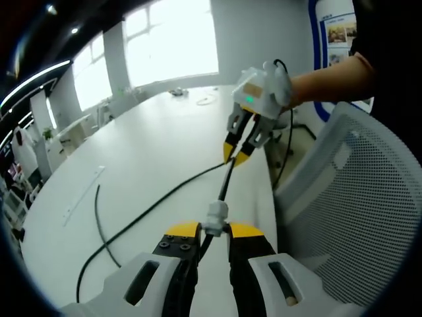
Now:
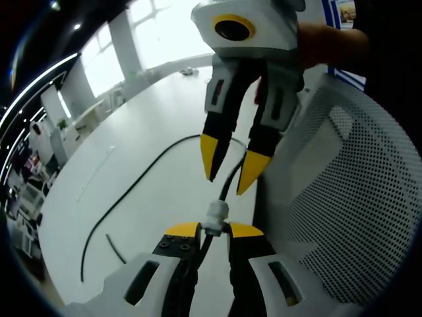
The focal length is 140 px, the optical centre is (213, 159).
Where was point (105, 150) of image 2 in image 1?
[93, 170]
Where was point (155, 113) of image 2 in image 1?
[147, 133]
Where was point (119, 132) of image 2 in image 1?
[107, 151]
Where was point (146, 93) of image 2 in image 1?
[135, 111]
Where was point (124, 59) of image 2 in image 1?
[113, 74]
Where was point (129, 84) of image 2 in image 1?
[116, 101]
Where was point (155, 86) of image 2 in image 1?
[145, 104]
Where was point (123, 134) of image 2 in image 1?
[113, 153]
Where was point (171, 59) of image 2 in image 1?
[160, 79]
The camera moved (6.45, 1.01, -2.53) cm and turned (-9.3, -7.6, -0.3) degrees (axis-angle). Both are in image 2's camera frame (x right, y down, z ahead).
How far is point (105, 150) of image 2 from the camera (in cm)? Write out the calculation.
Same point in image 1: (93, 170)
Lens distortion: too large to triangulate
Depth by eye ≈ 50.3 cm
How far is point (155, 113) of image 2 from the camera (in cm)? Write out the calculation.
Same point in image 1: (147, 133)
Lens distortion: too large to triangulate
Depth by eye ≈ 64.5 cm
